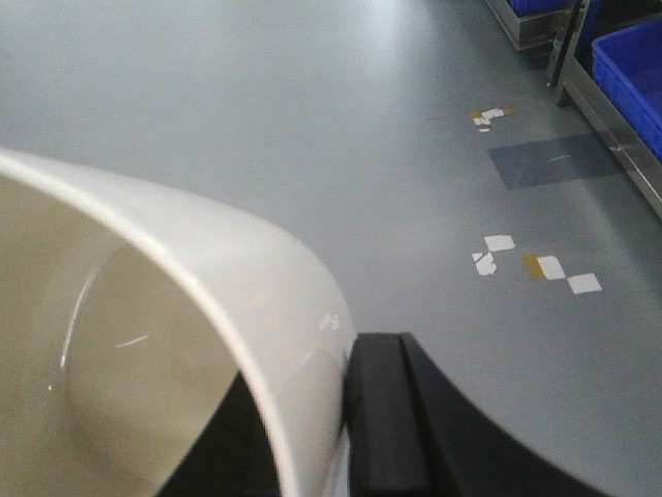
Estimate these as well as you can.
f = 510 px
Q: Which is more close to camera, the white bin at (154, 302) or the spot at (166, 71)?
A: white bin at (154, 302)
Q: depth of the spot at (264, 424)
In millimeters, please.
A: 85
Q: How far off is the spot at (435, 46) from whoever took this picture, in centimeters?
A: 193.9
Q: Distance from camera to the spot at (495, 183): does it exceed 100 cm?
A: yes
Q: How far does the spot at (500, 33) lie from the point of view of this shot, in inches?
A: 75.6
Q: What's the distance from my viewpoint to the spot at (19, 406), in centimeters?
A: 16.9
